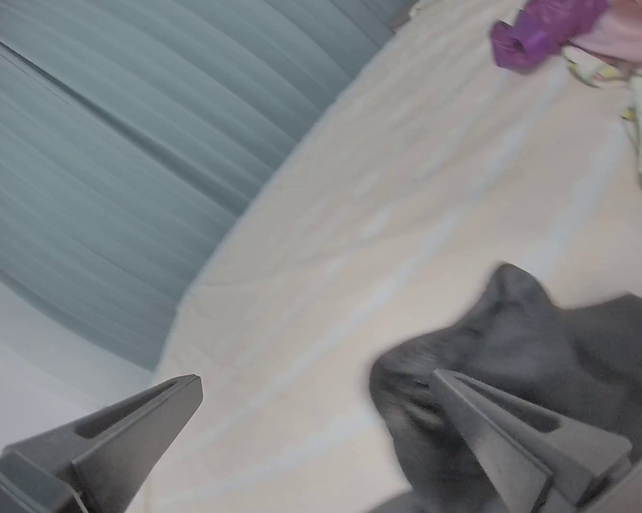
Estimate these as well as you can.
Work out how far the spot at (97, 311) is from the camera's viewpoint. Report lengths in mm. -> 1437 mm
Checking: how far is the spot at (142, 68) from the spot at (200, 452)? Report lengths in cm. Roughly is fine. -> 143 cm
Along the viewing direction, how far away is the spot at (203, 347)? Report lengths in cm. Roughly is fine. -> 49 cm
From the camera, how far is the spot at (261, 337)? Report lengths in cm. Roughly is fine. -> 32 cm
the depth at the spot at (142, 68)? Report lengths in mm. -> 818 mm
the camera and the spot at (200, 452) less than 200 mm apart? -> No
